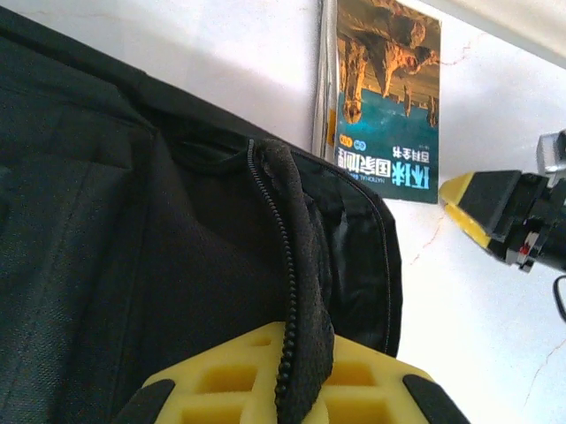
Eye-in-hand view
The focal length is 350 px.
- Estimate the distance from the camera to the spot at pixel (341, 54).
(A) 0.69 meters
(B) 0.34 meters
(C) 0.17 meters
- (B)
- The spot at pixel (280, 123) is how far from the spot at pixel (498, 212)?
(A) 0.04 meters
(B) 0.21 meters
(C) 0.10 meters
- (B)
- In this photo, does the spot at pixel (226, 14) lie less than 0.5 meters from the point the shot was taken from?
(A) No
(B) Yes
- (B)
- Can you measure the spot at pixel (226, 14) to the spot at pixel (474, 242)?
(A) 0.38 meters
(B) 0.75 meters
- (A)
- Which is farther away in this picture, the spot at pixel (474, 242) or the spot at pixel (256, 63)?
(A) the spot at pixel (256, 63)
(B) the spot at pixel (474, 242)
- (B)
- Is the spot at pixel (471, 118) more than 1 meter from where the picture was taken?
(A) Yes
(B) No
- (B)
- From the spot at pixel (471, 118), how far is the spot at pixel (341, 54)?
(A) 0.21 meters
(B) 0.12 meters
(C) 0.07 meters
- (A)
